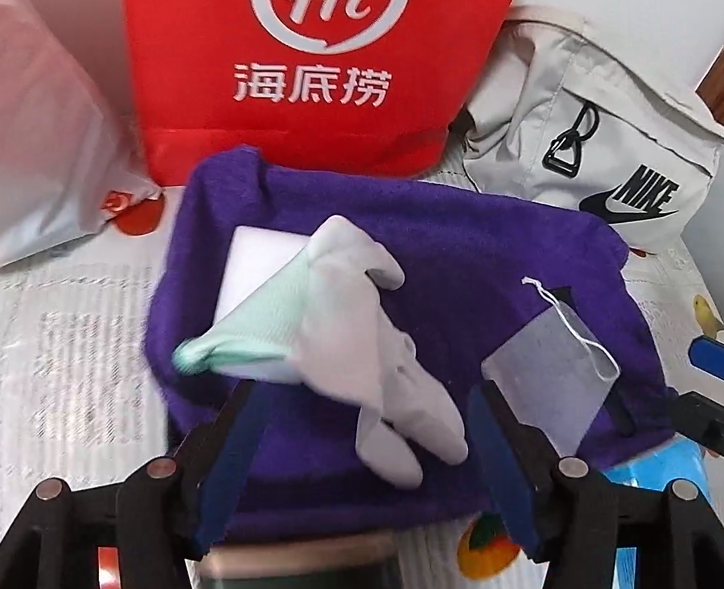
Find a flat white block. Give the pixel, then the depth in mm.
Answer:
(255,261), 217 mm

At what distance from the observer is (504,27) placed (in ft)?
0.852

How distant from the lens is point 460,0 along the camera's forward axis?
7.35 inches

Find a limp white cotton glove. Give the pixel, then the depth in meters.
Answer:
(374, 354), 0.183 meters

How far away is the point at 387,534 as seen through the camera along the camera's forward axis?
14.1 cm

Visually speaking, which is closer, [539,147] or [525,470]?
[525,470]

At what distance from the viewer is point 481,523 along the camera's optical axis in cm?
20.5

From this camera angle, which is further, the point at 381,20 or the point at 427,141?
the point at 427,141

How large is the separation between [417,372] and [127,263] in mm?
191

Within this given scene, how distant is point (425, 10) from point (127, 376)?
0.268 m

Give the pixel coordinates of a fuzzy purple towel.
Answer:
(440,248)

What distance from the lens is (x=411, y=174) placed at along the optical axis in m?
0.319

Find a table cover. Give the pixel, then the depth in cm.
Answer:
[42,354], 18.7 cm

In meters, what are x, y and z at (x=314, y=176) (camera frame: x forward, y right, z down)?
(0.256, -0.031, -0.076)

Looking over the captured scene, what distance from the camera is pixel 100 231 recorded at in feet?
0.776

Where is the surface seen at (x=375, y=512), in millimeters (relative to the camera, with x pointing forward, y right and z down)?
(166, 6, 98)

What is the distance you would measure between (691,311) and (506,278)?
28.7 centimetres

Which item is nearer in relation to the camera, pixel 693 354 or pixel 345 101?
pixel 693 354

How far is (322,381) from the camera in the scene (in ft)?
0.515

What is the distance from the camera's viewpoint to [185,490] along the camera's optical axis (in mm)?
70

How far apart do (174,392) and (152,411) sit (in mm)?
42
